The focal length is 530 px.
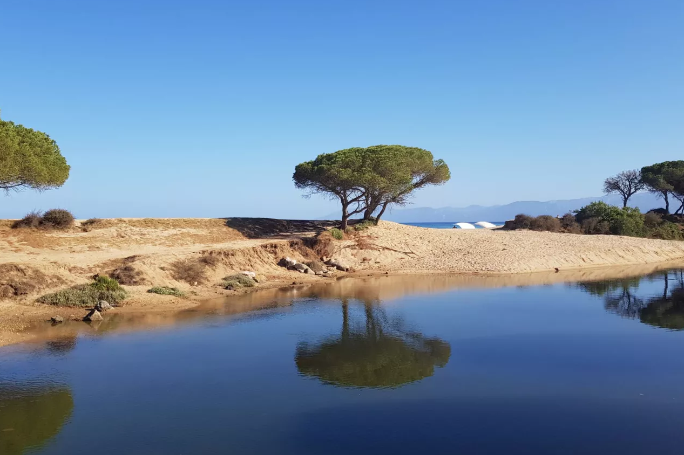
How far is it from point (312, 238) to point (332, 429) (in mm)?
29332

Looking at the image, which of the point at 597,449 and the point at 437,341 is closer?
the point at 597,449

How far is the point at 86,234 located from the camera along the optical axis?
110 ft

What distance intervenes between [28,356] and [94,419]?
6.23m

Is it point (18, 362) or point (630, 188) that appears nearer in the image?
point (18, 362)

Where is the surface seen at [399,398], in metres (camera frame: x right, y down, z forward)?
(1.32, 3.95, 12.19)

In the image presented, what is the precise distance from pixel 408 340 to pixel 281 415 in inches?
303

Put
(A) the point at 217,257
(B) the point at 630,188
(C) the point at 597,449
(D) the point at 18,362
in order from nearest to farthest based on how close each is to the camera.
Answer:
(C) the point at 597,449
(D) the point at 18,362
(A) the point at 217,257
(B) the point at 630,188

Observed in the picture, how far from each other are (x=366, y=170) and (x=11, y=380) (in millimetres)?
32309

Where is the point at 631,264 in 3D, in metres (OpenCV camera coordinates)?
(23.46, 3.06, 42.90)

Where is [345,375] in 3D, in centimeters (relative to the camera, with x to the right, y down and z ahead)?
(10, 395, 1415)

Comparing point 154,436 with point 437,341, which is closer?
point 154,436

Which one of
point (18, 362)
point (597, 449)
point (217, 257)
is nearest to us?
point (597, 449)

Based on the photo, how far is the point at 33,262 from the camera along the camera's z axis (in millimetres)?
25533

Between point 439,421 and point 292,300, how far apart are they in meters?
16.2

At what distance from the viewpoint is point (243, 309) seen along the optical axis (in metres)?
23.9

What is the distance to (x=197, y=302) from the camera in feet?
83.5

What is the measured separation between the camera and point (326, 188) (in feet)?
148

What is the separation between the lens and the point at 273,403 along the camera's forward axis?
12012 mm

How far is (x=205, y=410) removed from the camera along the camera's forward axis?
11644mm

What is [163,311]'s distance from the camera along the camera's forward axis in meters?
23.2

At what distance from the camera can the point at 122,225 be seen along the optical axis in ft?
120

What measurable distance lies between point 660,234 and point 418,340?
4899 cm
